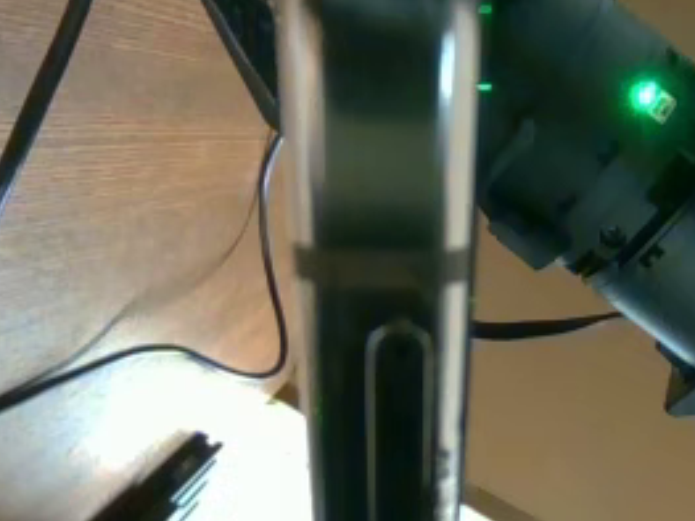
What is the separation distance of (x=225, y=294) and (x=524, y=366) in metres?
0.457

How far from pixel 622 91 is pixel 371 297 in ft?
0.470

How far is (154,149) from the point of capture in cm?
34.0

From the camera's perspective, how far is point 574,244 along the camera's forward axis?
0.633ft

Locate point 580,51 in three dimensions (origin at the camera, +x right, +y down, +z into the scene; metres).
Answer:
(0.049, -0.043, 0.180)

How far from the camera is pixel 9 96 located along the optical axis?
23.8 cm

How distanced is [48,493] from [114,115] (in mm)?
191

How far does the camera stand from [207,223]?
436 millimetres

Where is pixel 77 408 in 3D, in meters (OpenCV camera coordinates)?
(-0.119, 0.066, 0.386)

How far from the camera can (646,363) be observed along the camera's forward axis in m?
0.852

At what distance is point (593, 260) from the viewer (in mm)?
193

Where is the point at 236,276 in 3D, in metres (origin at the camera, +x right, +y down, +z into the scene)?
(-0.067, 0.010, 0.534)

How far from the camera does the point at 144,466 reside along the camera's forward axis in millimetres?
530

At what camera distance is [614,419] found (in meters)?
0.871

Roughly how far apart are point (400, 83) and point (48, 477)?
37.9cm

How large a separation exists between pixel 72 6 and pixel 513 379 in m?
0.732

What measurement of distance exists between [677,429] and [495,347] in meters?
0.206

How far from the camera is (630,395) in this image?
86.2 cm
